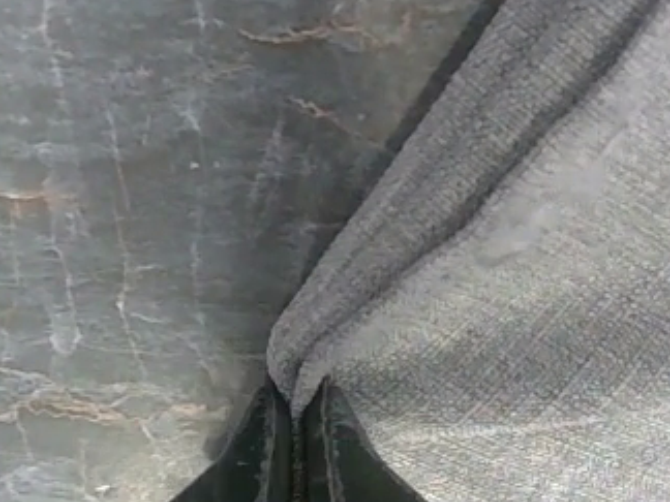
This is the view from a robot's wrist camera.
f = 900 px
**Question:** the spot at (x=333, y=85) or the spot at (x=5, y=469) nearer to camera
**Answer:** spot at (x=333, y=85)

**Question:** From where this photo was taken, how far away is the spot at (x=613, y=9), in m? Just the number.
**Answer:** 0.127

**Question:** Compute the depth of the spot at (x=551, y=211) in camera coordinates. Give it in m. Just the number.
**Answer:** 0.141

